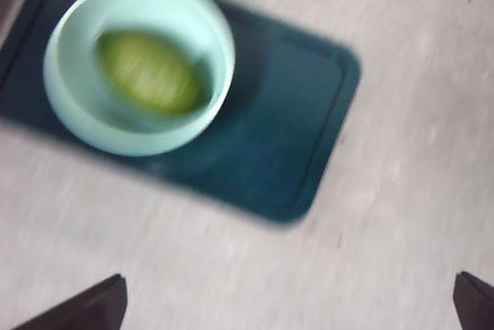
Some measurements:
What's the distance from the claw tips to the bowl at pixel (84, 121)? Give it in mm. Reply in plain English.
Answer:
Distance from the claw tips to the bowl at pixel (84, 121) is estimated at 240 millimetres.
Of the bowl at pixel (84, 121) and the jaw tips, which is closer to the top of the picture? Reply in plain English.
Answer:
The bowl at pixel (84, 121) is closer to the top edge than the jaw tips.
